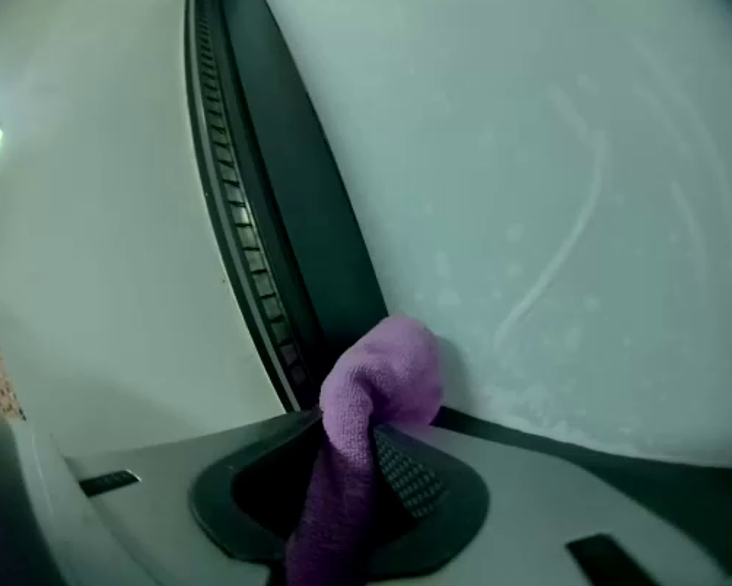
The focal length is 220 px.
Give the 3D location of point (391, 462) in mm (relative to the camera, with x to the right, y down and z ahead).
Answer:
(12, 71, 78)

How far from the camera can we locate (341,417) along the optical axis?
3.71 inches

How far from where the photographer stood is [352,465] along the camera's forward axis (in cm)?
8.5

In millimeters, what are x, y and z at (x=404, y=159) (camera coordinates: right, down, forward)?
(18, -62, 94)

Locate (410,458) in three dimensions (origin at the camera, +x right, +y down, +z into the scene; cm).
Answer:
(1.7, 5.9, 6.6)

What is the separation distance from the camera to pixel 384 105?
0.289ft

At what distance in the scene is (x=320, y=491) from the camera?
8.1cm

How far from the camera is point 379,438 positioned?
8.7 centimetres

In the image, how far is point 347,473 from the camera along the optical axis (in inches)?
3.29

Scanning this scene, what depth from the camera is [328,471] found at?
0.086m

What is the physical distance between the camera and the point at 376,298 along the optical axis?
0.460ft

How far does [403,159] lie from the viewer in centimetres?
9.4
